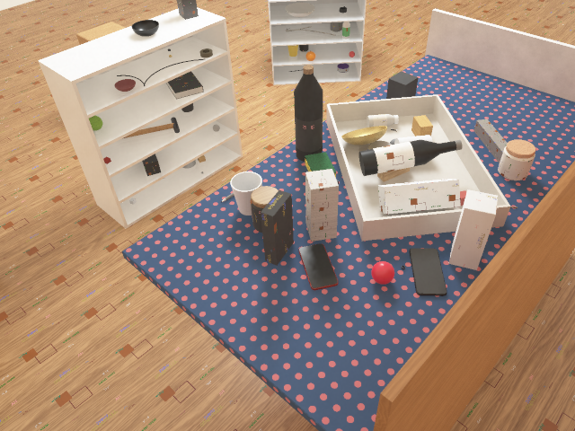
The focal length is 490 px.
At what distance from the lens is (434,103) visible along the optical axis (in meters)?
1.759

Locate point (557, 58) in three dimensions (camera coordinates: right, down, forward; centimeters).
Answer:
(98.3, -57.1, 177.7)

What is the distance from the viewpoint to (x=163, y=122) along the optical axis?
250.3 cm

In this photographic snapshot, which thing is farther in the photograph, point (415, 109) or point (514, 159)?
point (415, 109)

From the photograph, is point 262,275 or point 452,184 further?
point 452,184

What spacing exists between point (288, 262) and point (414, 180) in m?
0.506

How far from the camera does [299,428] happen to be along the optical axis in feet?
5.466

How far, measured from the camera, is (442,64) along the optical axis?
206.9 centimetres

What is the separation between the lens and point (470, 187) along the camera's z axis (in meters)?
1.481

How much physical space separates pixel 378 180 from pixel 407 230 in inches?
9.77

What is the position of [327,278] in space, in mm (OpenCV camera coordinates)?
(101, 160, 1237)

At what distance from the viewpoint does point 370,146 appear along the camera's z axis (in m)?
1.592

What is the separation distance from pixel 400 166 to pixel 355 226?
0.238m

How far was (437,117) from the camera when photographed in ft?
5.740

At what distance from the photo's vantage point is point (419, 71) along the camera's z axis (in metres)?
2.031

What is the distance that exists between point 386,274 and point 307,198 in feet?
0.932

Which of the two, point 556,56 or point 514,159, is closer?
point 514,159
